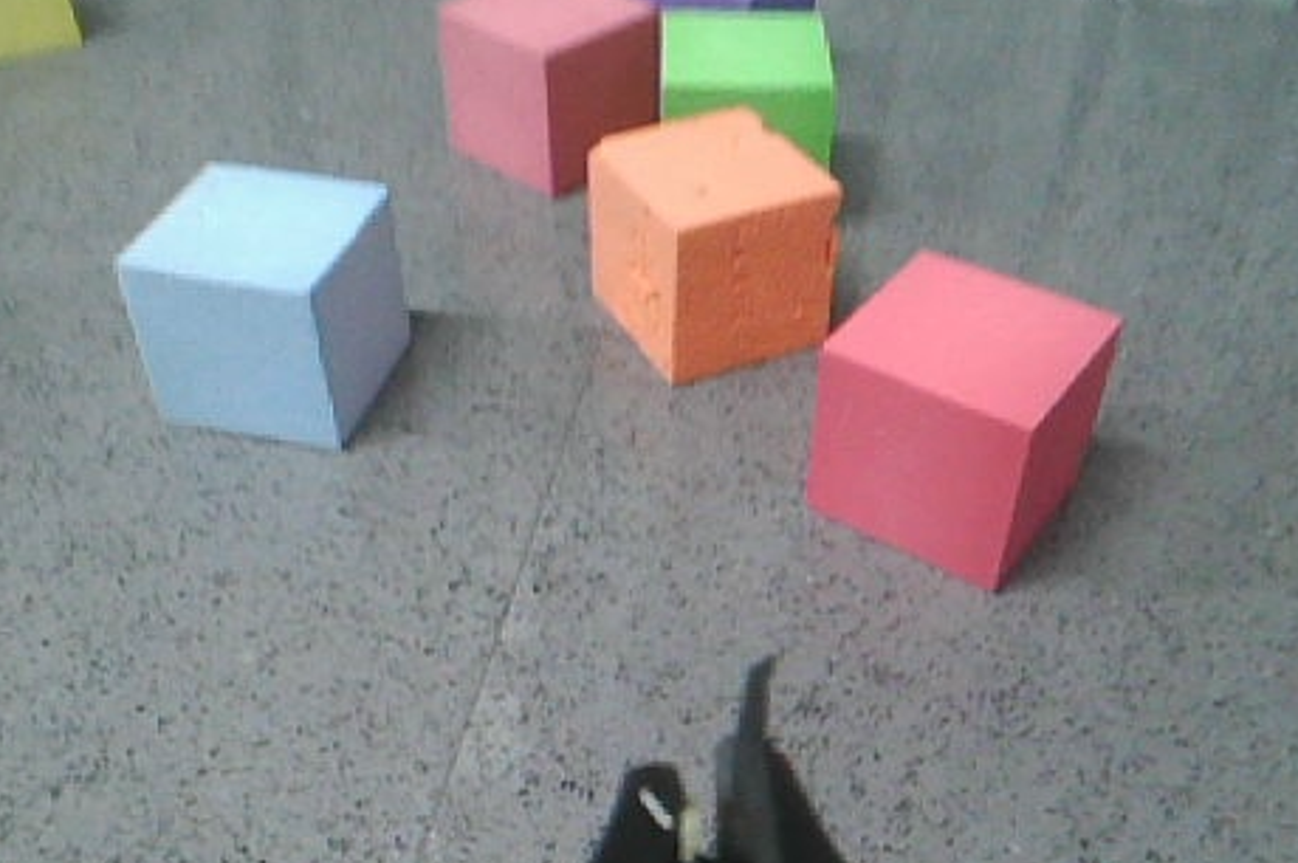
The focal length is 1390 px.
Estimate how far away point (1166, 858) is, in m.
0.323
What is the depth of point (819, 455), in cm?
39.4
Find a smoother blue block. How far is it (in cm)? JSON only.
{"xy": [263, 300], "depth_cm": 39.3}
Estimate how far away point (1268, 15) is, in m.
0.687
